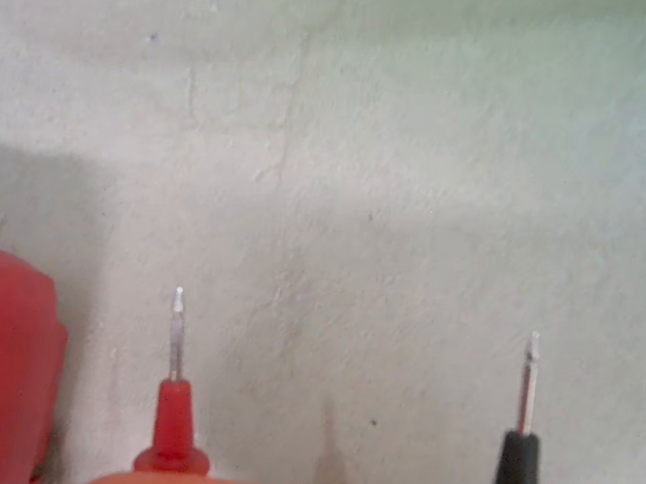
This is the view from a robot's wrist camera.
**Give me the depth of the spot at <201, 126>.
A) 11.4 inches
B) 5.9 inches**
B

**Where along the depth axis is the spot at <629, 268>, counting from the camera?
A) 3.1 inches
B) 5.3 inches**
B

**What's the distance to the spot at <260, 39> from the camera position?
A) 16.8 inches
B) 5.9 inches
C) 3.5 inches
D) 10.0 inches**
B

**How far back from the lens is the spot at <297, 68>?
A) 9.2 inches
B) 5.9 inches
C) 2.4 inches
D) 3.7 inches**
B

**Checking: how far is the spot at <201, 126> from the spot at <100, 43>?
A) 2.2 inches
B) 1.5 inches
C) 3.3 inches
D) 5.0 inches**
B

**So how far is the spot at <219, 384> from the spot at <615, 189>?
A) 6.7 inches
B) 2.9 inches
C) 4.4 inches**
C

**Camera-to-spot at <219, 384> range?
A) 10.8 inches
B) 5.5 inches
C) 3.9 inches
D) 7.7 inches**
B

